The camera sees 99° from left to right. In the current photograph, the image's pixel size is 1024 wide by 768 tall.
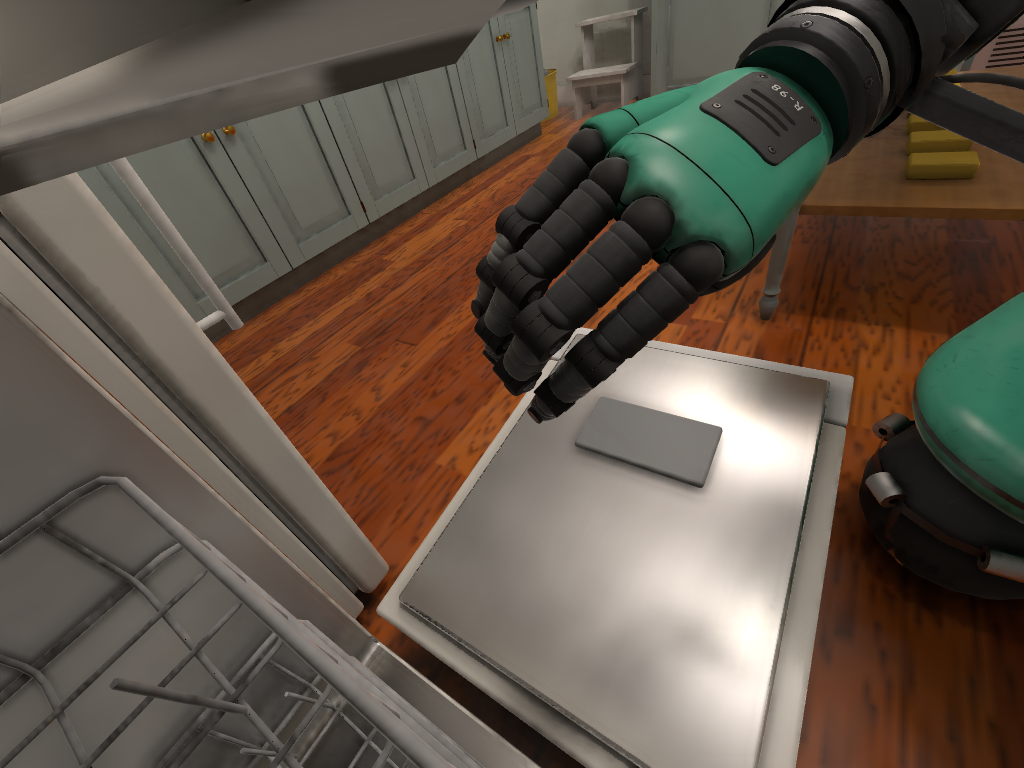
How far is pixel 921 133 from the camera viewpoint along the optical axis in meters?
0.93

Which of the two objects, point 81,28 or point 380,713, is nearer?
point 81,28

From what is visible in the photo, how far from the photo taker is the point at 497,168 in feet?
8.06

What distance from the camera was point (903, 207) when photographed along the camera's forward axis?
0.78 m

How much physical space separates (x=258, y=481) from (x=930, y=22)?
0.59 metres

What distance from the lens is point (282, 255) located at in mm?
1570

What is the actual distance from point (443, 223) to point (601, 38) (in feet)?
7.02

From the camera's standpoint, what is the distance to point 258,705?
1.366 feet

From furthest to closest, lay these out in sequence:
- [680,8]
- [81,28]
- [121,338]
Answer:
[680,8] → [121,338] → [81,28]

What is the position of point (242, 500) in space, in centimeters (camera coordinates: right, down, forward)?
(-28.6, 12.4, 46.3)

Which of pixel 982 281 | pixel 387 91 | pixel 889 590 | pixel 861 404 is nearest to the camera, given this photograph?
pixel 889 590

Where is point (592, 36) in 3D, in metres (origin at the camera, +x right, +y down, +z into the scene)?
(0.530, -2.288, 2.873)

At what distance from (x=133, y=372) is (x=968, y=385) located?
84.4 centimetres

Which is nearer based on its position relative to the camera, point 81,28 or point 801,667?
point 81,28

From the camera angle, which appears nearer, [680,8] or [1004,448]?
[1004,448]

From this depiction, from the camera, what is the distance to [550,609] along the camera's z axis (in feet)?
1.63

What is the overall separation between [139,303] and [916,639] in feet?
2.96

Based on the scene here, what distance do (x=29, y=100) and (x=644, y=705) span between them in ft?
1.75

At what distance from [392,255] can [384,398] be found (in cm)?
91.3

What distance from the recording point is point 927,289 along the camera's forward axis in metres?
1.01

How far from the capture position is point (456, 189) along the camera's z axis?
230.8cm

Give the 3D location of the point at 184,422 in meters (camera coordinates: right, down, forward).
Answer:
(-0.320, 0.038, 0.427)

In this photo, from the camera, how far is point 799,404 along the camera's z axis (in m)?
0.60
